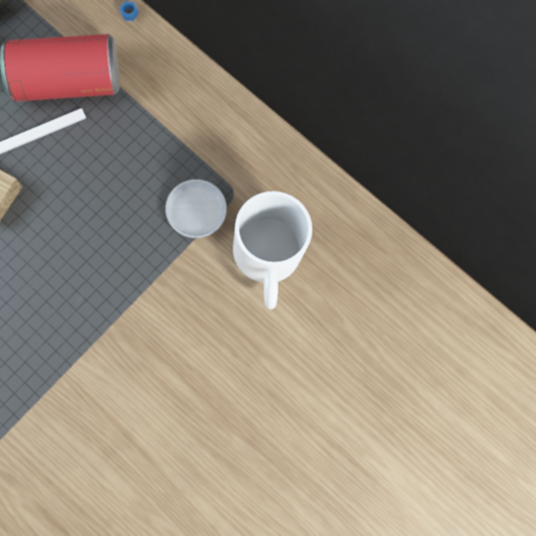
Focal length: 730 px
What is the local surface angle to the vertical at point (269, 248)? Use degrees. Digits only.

90

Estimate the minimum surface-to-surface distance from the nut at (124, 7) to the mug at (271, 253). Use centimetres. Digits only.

28.2

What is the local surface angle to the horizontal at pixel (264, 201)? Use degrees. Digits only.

90

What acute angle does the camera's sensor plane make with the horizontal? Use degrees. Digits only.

13

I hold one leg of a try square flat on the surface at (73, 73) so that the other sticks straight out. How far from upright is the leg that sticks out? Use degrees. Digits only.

41

